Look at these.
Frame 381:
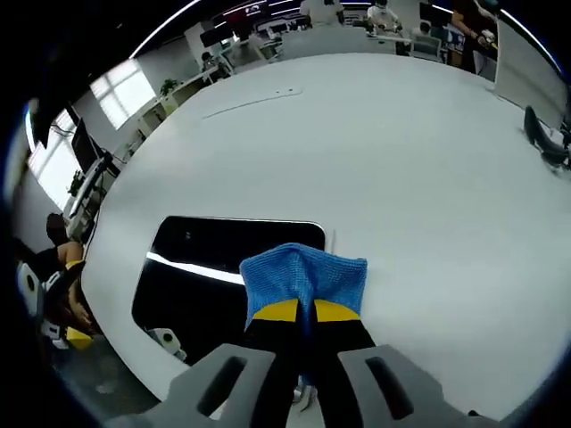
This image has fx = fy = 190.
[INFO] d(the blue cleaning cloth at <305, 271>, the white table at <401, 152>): 7.6 in
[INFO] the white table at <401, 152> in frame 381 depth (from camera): 7.9 in
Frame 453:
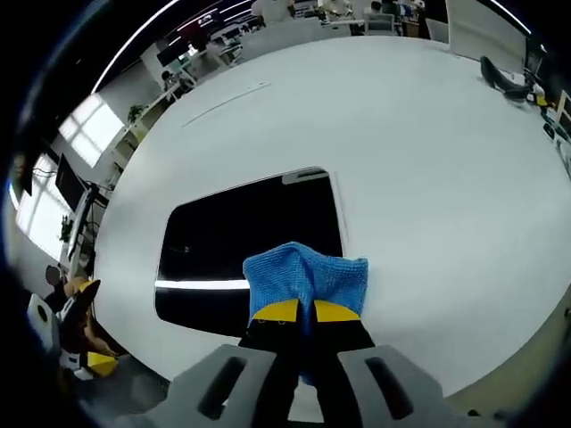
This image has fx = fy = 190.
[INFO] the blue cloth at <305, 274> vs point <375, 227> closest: the blue cloth at <305, 274>
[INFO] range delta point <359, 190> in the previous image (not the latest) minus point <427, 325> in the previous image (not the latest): 3.2 in
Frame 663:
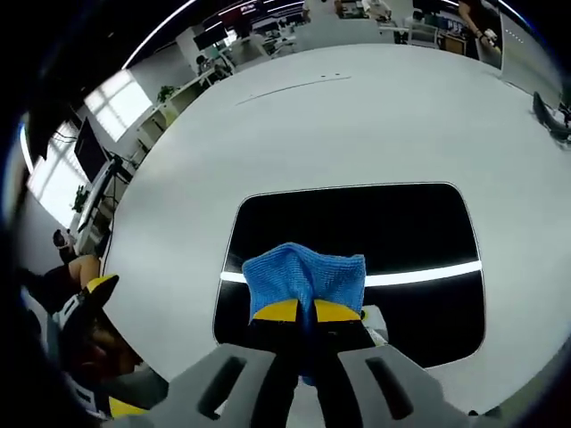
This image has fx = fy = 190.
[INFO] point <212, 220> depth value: 8.5 in
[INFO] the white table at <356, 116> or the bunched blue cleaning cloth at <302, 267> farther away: the white table
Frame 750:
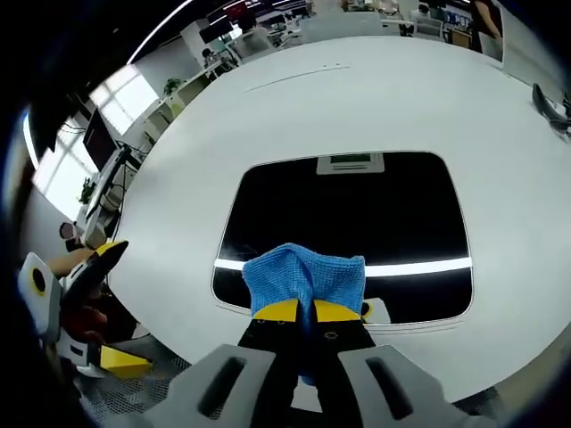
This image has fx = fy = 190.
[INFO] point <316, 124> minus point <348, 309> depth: 5.8 in
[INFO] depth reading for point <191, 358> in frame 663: 5.2 in
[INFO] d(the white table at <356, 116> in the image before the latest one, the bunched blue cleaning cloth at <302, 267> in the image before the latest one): 9.4 in
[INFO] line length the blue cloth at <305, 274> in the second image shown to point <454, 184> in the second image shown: 6.9 in
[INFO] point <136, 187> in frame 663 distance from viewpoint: 16.3 in
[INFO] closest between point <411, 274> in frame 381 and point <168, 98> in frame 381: point <411, 274> in frame 381
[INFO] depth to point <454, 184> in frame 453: 5.5 in
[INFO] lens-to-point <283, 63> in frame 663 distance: 23.7 in
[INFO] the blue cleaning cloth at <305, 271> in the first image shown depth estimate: 4.5 in
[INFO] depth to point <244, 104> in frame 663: 15.9 in
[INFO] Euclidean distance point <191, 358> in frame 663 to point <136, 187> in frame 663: 20.7 in
